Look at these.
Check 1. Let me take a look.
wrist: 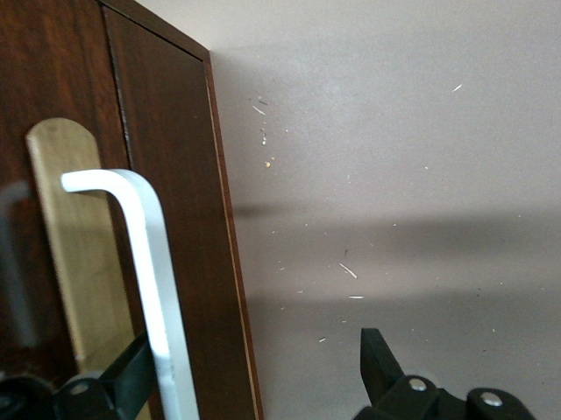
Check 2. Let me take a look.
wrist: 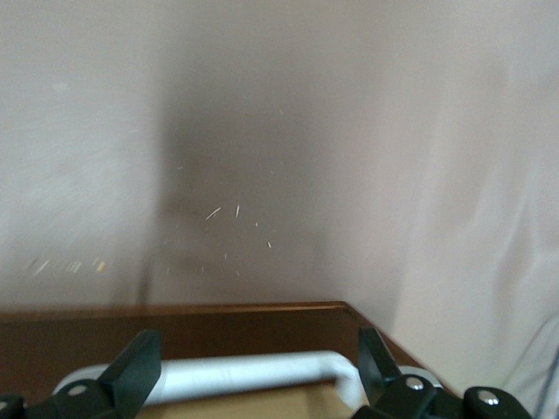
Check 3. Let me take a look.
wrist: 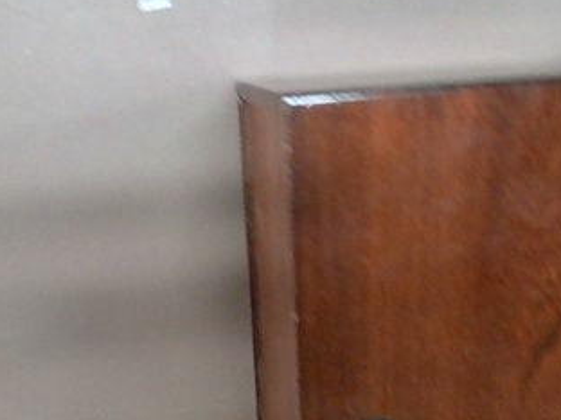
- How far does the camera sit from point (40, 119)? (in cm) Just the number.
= 51.6
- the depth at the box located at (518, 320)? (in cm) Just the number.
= 38.5
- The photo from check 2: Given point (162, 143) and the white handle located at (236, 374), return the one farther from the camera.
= point (162, 143)
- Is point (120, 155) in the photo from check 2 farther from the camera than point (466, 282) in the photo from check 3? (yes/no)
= No
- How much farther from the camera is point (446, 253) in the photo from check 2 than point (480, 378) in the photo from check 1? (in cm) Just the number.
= 17.7
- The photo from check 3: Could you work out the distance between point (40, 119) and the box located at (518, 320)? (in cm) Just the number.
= 35.8
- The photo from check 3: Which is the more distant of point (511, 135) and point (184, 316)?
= point (184, 316)
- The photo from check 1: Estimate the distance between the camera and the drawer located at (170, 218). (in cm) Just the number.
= 19.2
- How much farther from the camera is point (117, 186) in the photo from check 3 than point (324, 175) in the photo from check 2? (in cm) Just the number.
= 19.0
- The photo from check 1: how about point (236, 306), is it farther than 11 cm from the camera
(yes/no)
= Yes
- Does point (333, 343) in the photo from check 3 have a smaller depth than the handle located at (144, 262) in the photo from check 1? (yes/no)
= No
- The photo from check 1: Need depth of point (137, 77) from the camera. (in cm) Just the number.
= 17.5
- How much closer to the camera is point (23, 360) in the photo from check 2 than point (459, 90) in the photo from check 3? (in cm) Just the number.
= 12.7
